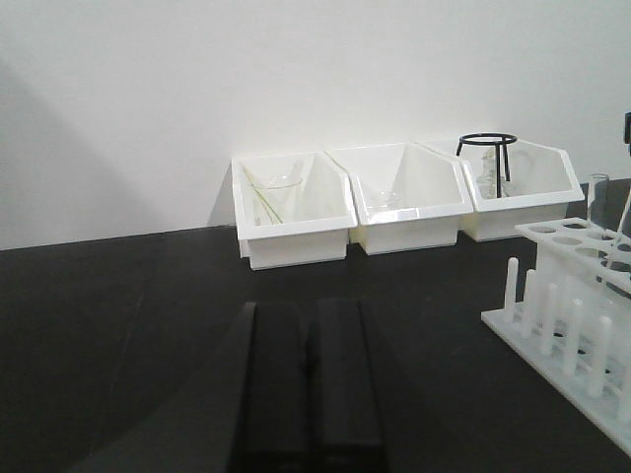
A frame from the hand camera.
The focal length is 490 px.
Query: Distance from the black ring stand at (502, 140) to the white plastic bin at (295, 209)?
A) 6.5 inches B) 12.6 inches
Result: B
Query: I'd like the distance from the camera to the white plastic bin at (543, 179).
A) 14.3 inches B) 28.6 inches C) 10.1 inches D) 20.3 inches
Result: B
